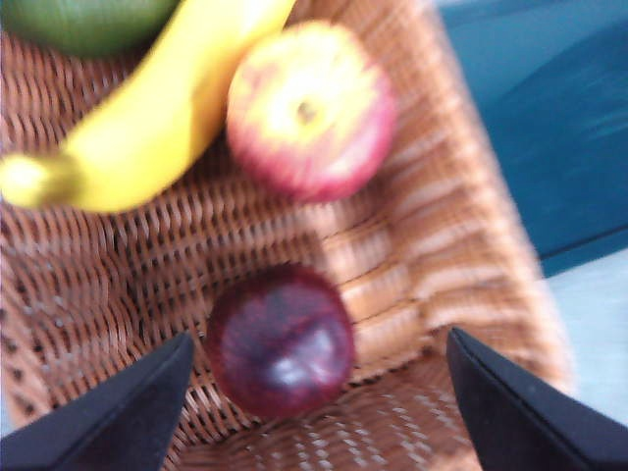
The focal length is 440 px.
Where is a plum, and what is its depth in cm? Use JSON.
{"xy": [281, 339], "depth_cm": 15.4}
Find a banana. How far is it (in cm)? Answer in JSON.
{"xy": [148, 128], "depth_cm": 16.8}
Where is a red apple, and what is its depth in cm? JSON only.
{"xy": [309, 109], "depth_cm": 16.3}
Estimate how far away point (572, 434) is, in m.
0.073
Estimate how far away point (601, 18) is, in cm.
26.7
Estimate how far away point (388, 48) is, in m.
0.197
